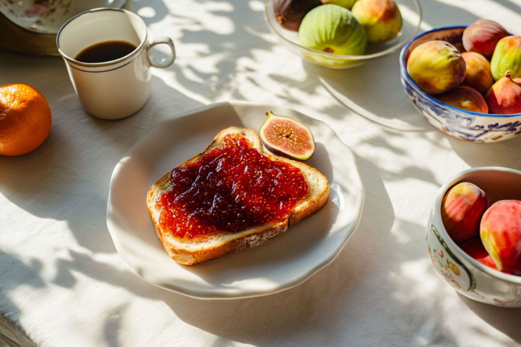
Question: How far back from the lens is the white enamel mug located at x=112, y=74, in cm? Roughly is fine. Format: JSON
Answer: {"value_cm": 46}

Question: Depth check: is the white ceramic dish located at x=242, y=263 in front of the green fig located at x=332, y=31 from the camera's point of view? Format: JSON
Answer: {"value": true}

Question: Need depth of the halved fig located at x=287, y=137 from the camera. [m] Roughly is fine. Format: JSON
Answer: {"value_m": 0.47}

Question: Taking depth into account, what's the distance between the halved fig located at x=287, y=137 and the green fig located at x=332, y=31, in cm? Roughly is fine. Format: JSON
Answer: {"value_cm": 11}

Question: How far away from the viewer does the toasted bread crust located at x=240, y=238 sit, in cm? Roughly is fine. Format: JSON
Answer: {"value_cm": 41}

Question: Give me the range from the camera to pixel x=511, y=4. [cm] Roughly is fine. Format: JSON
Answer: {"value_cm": 61}

